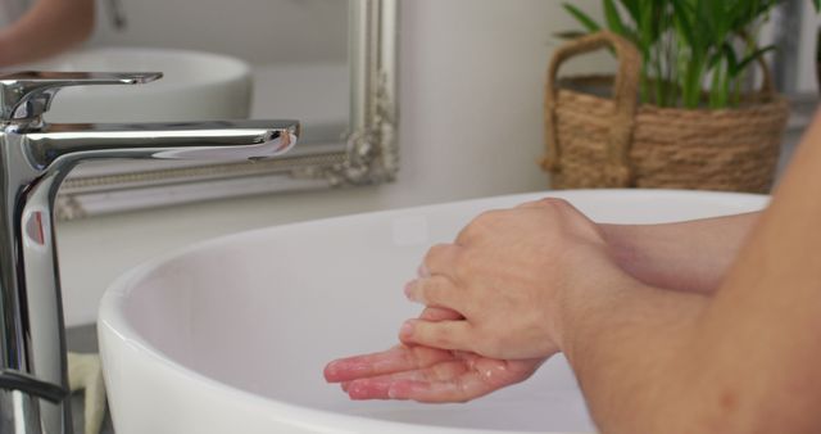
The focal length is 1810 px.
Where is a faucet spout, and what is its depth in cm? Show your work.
Pixel: (159, 141)
Opposite edges: (26, 147), (298, 134)
Span in pixels = sqrt((298 - 26)^2 + (147 - 134)^2) = 272 px
Physical span: about 14.3 cm
Distance from the camera = focal length * physical span / span in pixels = 1810 * 14.3 / 272 = 95.2 cm
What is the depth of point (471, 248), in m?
1.15
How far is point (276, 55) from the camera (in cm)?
134.3
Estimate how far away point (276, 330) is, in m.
1.26
